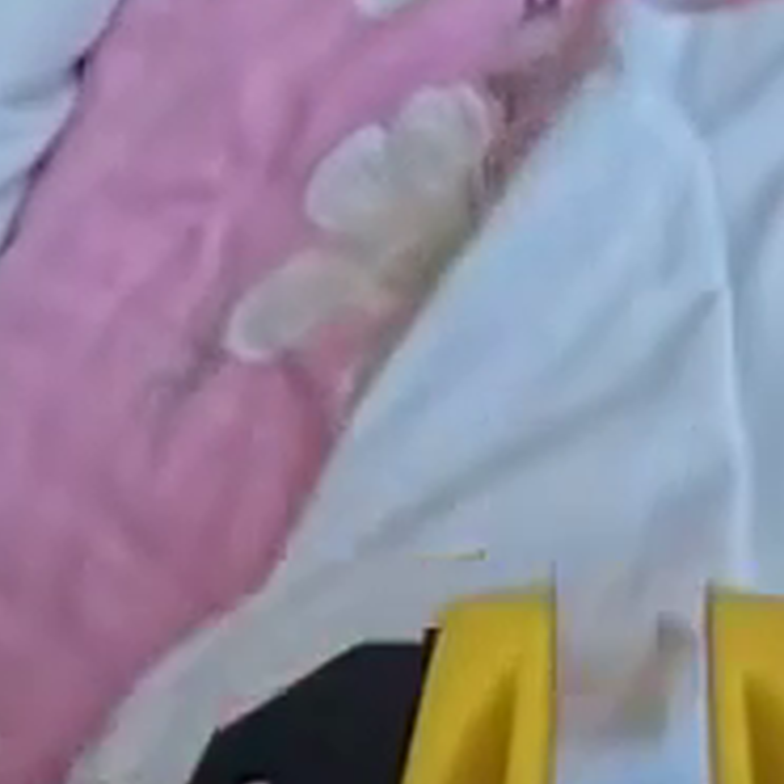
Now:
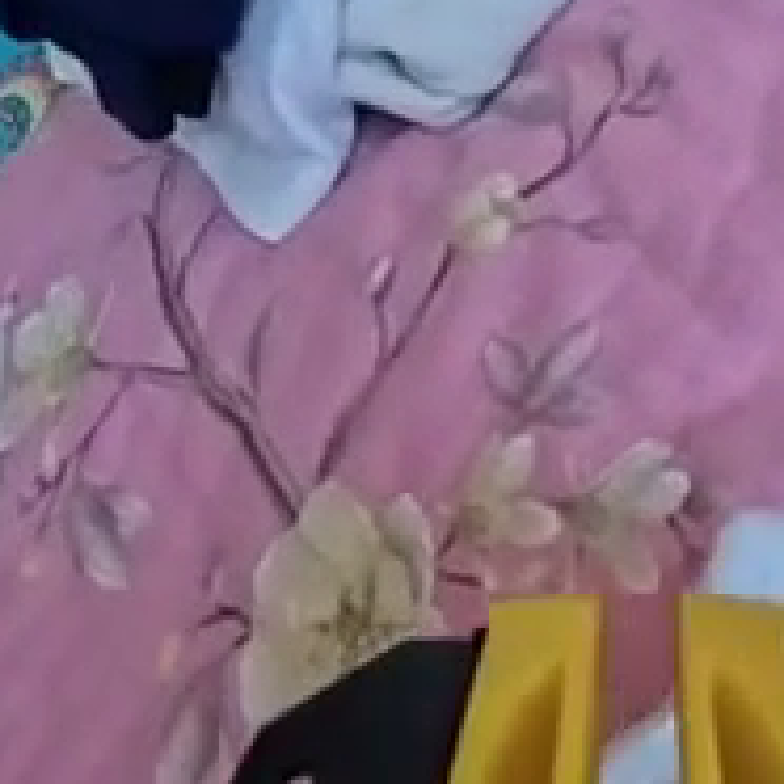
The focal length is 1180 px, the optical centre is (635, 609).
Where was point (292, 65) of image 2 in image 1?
out of view
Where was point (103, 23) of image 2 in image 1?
out of view
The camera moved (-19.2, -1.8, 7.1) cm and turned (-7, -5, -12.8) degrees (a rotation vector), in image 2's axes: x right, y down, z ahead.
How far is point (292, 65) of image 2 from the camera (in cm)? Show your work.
In image 1: out of view, so can't triangulate
Depth ≈ 36.0 cm
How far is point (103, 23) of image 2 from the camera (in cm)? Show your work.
In image 1: out of view, so can't triangulate
Depth ≈ 35.0 cm
